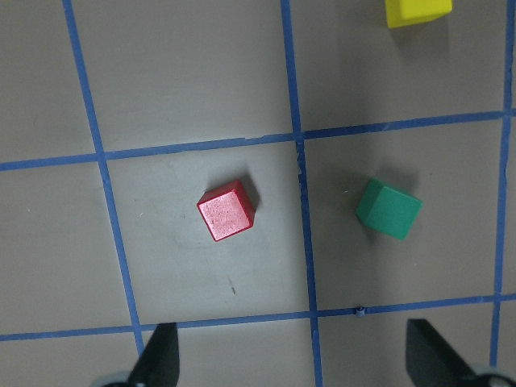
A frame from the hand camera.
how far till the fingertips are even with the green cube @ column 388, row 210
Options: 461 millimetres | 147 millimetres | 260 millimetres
260 millimetres
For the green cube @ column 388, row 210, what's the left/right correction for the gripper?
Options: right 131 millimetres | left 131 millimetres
right 131 millimetres
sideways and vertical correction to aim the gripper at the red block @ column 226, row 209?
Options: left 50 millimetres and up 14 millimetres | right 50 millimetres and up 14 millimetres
left 50 millimetres and up 14 millimetres
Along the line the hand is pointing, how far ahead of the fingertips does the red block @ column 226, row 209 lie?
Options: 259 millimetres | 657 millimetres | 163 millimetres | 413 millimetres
259 millimetres
